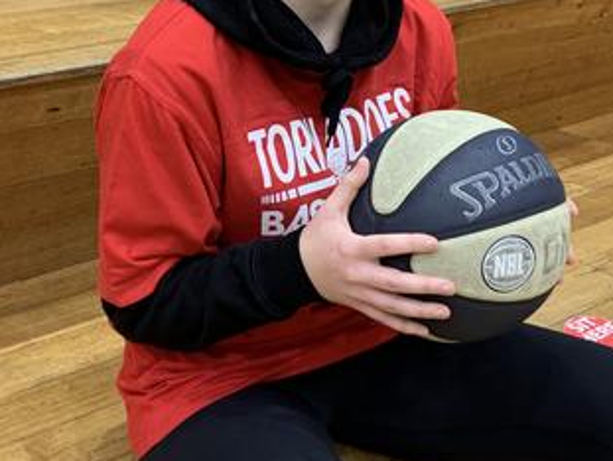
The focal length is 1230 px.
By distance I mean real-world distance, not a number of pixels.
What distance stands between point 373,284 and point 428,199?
78 mm

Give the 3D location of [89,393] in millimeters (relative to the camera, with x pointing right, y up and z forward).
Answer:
(-224, -167, 1280)

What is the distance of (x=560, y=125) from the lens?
89.3 inches

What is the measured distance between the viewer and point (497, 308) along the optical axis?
0.92m

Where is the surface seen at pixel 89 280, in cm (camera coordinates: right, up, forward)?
(-27, -6, 153)

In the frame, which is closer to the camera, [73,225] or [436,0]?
[73,225]

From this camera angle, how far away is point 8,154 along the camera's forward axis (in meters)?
1.44

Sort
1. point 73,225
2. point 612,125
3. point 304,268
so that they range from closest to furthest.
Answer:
point 304,268
point 73,225
point 612,125

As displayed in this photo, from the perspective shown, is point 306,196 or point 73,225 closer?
point 306,196

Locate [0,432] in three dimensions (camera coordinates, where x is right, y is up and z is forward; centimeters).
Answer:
(-30, -20, 121)

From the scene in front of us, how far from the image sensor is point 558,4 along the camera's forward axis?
2.10 metres

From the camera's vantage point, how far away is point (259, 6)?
3.18ft

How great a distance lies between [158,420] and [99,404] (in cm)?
28

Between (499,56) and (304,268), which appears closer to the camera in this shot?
(304,268)

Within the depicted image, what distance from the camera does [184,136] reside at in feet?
3.08

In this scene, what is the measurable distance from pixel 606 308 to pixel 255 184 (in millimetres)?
700

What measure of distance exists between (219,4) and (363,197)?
0.20 metres

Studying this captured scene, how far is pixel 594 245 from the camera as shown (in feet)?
5.65

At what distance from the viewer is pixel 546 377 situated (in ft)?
3.38

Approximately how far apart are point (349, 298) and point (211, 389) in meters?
0.18

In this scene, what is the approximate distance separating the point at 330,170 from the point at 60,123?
0.54 metres

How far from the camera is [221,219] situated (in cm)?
101

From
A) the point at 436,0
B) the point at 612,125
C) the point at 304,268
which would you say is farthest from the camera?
the point at 612,125
